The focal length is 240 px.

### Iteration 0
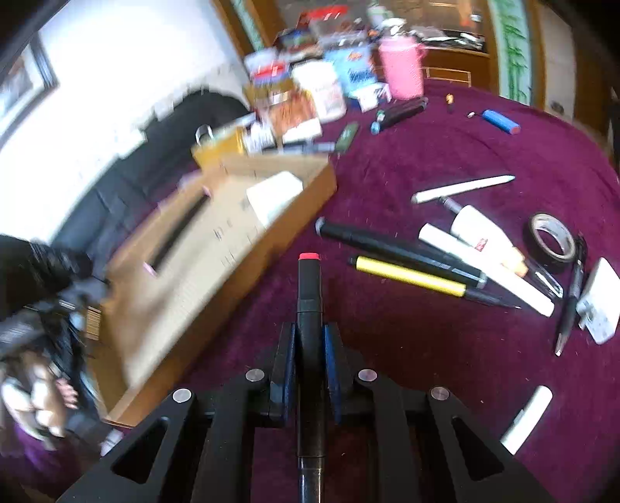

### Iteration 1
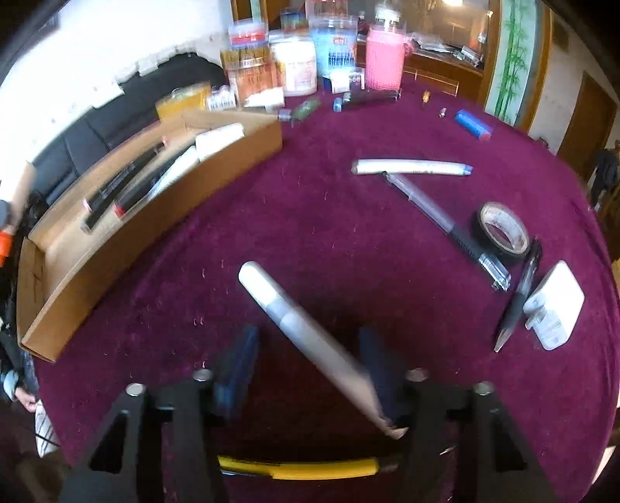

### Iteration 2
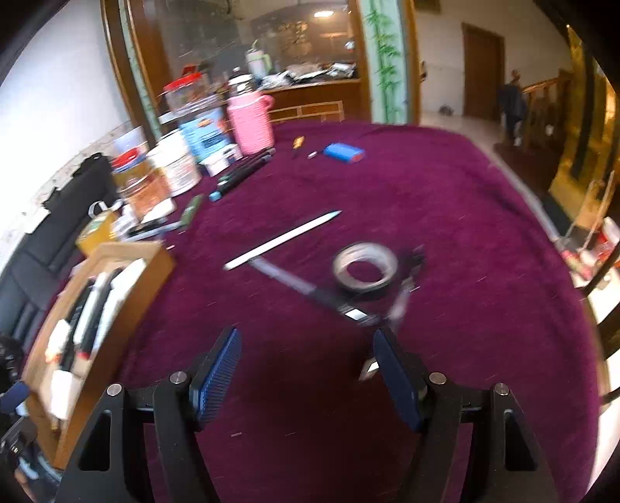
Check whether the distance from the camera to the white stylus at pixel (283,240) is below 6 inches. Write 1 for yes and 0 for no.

0

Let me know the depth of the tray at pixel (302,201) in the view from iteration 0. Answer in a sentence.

The tray at pixel (302,201) in the view from iteration 0 appears at a camera distance of 7.9 inches.

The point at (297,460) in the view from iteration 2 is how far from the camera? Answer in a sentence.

In camera coordinates, the point at (297,460) in the view from iteration 2 has a depth of 4.8 inches.

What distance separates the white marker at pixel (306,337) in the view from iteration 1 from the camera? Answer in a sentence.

The distance from the camera to the white marker at pixel (306,337) in the view from iteration 1 is 4.6 inches.

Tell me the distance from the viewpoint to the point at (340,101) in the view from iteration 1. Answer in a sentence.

From where the picture was taken, the point at (340,101) in the view from iteration 1 is about 11.8 inches away.

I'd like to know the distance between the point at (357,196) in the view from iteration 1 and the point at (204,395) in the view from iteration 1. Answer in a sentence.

The point at (357,196) in the view from iteration 1 and the point at (204,395) in the view from iteration 1 are 6.9 inches apart.

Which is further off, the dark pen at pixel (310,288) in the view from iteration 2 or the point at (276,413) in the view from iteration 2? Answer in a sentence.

Of the dark pen at pixel (310,288) in the view from iteration 2 and the point at (276,413) in the view from iteration 2, the one with the larger depth is the dark pen at pixel (310,288) in the view from iteration 2.

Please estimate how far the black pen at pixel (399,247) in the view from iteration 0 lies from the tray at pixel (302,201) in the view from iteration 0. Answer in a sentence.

The Euclidean distance from the black pen at pixel (399,247) in the view from iteration 0 to the tray at pixel (302,201) in the view from iteration 0 measures 3.5 inches.

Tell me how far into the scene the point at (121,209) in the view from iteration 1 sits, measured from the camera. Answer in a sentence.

The depth of the point at (121,209) in the view from iteration 1 is 6.5 inches.

